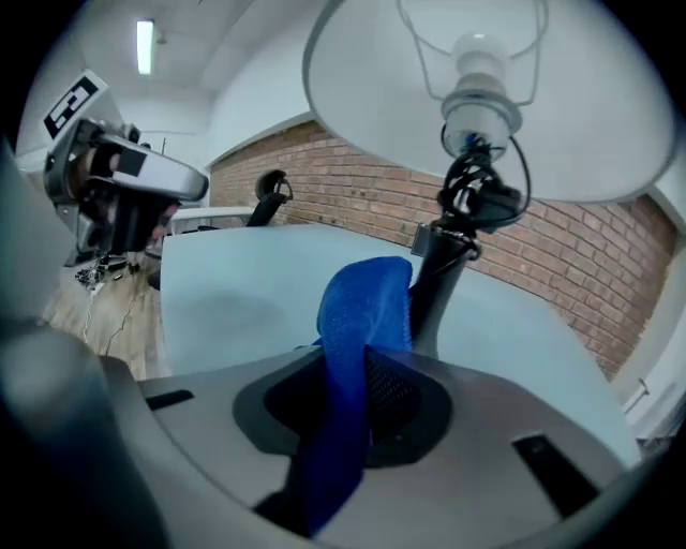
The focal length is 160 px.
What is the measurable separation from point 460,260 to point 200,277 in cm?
38.6

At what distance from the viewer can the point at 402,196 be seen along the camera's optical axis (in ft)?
2.359

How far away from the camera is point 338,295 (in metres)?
0.106

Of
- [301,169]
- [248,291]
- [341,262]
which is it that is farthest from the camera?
[301,169]

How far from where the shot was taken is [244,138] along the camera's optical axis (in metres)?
1.230

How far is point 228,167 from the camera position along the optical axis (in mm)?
1868

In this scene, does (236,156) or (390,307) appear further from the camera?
(236,156)

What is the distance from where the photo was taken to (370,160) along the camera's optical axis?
2.501 feet

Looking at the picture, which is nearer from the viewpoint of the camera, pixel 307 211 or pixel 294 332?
pixel 294 332

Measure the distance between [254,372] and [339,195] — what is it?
98.5 cm

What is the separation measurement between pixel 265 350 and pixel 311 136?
1284mm

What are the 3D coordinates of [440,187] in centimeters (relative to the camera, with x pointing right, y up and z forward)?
(41.9, 35.7, 61.2)

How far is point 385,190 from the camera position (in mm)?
759

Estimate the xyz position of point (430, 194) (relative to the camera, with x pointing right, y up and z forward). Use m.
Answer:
(0.384, 0.330, 0.644)

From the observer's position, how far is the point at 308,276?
1.078 feet

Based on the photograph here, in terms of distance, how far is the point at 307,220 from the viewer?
44.11 inches

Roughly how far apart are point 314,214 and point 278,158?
0.699 m
